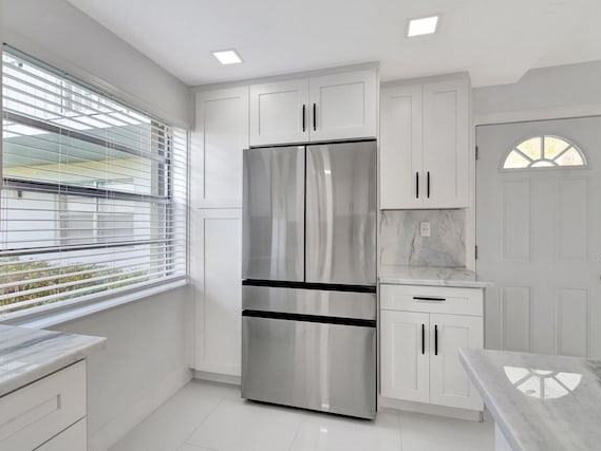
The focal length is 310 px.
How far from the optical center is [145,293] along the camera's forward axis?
216 cm

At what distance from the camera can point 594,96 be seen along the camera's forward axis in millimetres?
2426

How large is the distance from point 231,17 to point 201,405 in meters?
2.56

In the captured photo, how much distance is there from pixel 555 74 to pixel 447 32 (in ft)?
4.40

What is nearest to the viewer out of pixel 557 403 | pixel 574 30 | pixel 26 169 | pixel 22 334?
pixel 557 403

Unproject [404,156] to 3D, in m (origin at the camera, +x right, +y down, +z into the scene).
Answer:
(0.83, -0.55, 2.50)

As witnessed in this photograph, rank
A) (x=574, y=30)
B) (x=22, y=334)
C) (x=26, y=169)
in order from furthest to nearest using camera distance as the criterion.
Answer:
(x=574, y=30)
(x=26, y=169)
(x=22, y=334)

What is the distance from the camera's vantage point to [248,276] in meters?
2.34

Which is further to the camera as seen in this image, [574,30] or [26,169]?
[574,30]

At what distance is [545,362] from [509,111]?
244 centimetres

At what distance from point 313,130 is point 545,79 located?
77.4 inches

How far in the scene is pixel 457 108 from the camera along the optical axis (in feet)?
7.79

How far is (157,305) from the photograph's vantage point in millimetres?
2277

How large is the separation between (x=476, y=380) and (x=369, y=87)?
6.47 ft

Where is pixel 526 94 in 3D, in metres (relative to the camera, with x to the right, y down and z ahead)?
(1.85, -1.07, 2.55)

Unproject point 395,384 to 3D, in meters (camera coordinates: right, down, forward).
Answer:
(0.66, 1.11, 2.18)

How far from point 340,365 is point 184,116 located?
2262 mm

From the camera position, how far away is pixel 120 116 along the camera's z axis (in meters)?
2.04

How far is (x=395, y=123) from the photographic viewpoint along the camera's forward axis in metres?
2.50

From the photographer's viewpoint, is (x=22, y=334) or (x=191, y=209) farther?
(x=191, y=209)

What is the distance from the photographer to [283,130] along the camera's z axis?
92.9 inches

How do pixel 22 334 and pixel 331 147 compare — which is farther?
pixel 331 147

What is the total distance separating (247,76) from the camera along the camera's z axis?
242 centimetres
